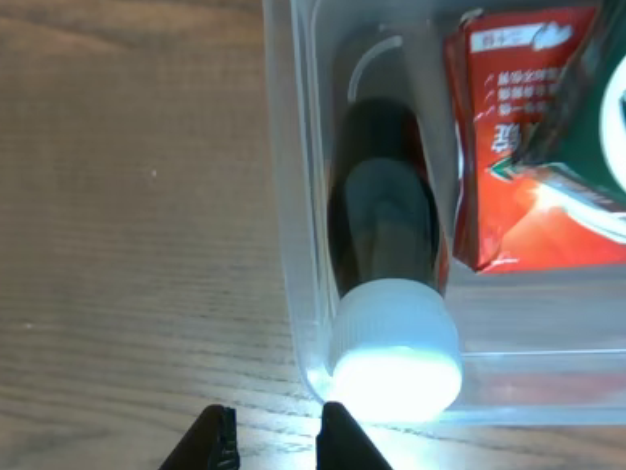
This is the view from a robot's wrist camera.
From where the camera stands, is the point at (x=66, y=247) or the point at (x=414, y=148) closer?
Pretty sure it's the point at (x=414, y=148).

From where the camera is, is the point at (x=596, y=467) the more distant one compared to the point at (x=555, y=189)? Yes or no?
yes

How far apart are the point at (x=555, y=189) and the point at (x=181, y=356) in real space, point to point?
About 17.0cm.

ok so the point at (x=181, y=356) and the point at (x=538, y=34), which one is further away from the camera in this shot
I think the point at (x=181, y=356).

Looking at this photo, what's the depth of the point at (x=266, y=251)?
I'd say 23.1cm.

